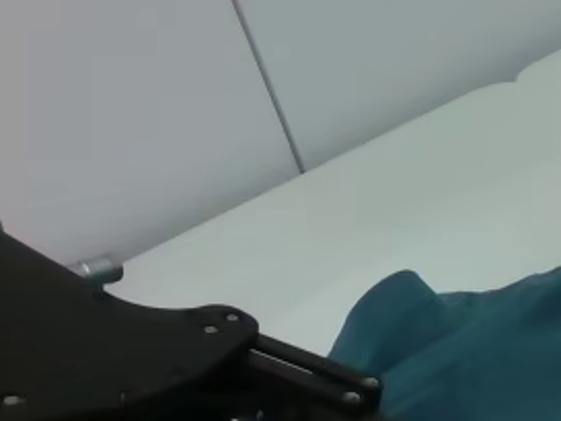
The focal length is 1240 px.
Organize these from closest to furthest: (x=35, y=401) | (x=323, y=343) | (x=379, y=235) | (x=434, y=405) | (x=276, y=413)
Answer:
1. (x=35, y=401)
2. (x=276, y=413)
3. (x=434, y=405)
4. (x=323, y=343)
5. (x=379, y=235)

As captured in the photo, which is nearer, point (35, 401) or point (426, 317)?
point (35, 401)

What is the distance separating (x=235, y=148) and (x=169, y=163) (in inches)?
1.84

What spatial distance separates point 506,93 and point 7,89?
0.334 meters

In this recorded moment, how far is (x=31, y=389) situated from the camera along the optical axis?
1.052 ft

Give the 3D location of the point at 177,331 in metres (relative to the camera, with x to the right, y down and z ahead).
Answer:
(-0.028, 0.034, 0.356)

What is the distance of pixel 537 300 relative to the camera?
0.534 m

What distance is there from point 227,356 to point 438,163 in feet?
1.509

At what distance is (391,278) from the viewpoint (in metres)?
0.595

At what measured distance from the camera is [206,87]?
2.826 ft

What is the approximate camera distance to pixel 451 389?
495 millimetres

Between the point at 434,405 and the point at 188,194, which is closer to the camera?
the point at 434,405

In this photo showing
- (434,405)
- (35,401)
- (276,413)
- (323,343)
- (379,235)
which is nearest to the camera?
(35,401)

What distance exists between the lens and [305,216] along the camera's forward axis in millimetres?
795

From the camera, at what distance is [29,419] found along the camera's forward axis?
30.8cm

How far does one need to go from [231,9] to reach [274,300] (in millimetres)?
248

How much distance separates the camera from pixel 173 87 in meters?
0.854

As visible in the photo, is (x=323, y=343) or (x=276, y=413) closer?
(x=276, y=413)

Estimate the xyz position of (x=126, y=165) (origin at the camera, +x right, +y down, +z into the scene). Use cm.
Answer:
(-10.3, -3.1, 85.8)

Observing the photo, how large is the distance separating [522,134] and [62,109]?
0.984 ft

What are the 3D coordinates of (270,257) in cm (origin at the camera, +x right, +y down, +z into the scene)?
(-0.6, 2.8, 75.4)

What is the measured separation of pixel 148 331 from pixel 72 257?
51.6 cm

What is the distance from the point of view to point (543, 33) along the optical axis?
3.051 ft
